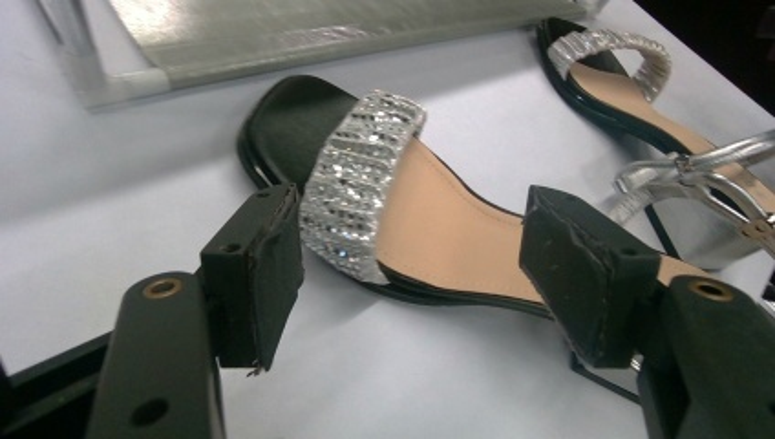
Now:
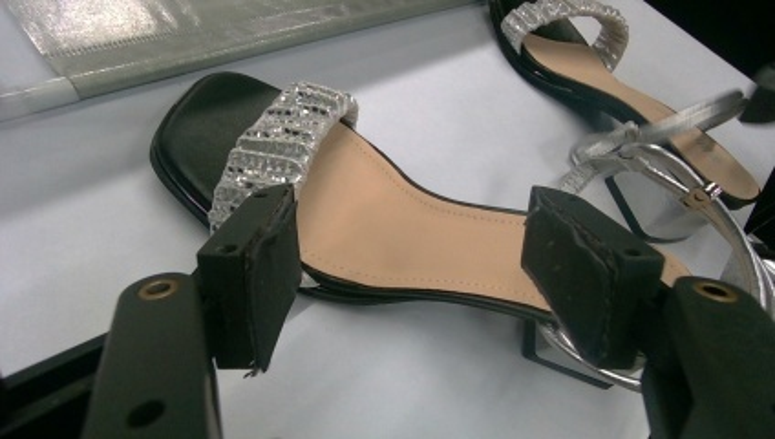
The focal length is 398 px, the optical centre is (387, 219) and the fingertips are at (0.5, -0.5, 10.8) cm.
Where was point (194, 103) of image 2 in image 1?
[277, 101]
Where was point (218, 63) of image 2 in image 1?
[293, 65]
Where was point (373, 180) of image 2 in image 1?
[438, 187]
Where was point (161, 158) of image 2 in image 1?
[248, 150]
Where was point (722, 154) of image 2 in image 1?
[765, 190]
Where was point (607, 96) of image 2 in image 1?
[651, 126]
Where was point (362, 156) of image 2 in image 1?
[427, 164]
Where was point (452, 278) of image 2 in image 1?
[504, 284]
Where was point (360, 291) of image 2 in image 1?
[428, 292]
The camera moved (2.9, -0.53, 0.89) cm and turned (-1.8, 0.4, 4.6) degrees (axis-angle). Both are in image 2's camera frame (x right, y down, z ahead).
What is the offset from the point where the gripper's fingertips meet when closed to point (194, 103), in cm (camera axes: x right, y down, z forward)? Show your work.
Match in image 1: (277, 101)
Lens distortion: small
With the camera's turn undone = (277, 101) rotated by (1.8, -0.4, -4.6) degrees = (263, 96)
Shift in x = 263 - 194 = 69 px
Pixels from centre = 263 - 387 = -124 px
Depth = (focal length × move right - pixels from centre × move ahead) / shift = (398 × 2.9 - (-124) × 0.89) / 69 = (1154.2 - (-110.36)) / 69 = 1264.56 / 69 = 18.3 cm
Right of the camera = (x - centre x) × depth / focal length = (194 - 387) × 18.3 / 398 = -8.9 cm
Down from the camera = (y - centre y) × depth / focal length = (103 - 219) × 18.3 / 398 = -5.3 cm
Offset = (right, down, depth) - fingertips = (-8.9, -5.3, 18.3) - (0.5, -0.5, 10.8) = (-9.4, -4.8, 7.5) cm
Between the fingers? no
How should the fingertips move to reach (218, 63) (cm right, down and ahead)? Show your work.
Match in image 1: (293, 65)
Lens distortion: small
With the camera's turn undone = (293, 65) rotated by (1.8, -0.4, -4.6) degrees = (276, 58)
Shift in x = 276 - 218 = 58 px
Pixels from centre = 276 - 387 = -111 px
Depth = (focal length × move right - pixels from centre × move ahead) / shift = (398 × 2.9 - (-111) × 0.89) / 58 = (1154.2 - (-98.79)) / 58 = 1252.99 / 58 = 21.6 cm
Right of the camera ≈ -9.3 cm
Down from the camera ≈ -8.6 cm
Offset = (right, down, depth) - fingertips = (-9.3, -8.6, 21.6) - (0.5, -0.5, 10.8) = (-9.8, -8.1, 10.8) cm
Between the fingers? no
